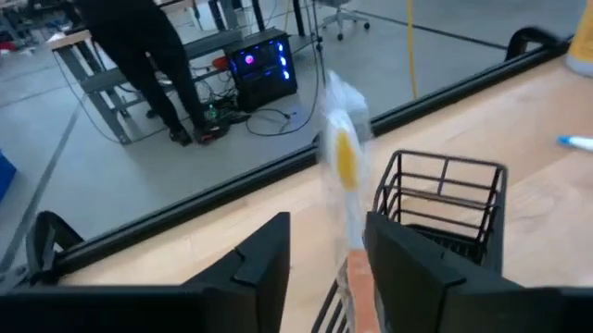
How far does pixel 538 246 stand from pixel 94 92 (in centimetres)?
269.6

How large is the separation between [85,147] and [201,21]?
1.475m

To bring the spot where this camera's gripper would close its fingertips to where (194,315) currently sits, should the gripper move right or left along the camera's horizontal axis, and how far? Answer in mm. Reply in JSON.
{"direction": "left", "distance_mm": 23}

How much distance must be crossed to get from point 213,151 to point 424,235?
6.399 feet

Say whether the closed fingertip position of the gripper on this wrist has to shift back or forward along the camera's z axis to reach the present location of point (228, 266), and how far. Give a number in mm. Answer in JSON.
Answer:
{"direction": "back", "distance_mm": 43}

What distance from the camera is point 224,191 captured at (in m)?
0.365

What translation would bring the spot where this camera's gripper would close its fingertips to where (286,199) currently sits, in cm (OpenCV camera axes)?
(-2.5, 1.6, 24.8)

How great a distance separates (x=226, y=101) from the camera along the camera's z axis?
250.2 cm

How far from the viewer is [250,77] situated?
2.328m

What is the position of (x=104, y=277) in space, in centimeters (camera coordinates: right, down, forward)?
(-20.9, 11.7, 31.9)

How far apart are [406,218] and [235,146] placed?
185.7cm

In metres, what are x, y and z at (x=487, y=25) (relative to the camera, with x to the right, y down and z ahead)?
(1.835, -1.403, 2.884)

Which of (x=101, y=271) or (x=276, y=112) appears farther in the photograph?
(x=276, y=112)

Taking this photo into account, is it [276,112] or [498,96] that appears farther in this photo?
[276,112]

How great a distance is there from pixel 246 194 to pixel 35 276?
23.1 cm

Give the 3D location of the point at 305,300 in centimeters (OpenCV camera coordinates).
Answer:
(0.5, 11.3, 25.8)

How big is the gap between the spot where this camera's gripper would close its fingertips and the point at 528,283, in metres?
0.222

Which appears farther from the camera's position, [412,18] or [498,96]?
[412,18]

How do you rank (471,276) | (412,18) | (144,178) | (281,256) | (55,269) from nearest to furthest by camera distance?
(471,276)
(281,256)
(55,269)
(144,178)
(412,18)

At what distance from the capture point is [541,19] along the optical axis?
107.85 inches

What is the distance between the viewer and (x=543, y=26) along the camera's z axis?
2611 millimetres

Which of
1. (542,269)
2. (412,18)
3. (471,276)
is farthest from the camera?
(412,18)

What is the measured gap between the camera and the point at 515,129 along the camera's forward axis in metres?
0.373

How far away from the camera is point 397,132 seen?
0.416m

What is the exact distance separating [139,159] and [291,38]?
196.5 cm

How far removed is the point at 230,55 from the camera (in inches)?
86.29

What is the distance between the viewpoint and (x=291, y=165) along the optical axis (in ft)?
1.262
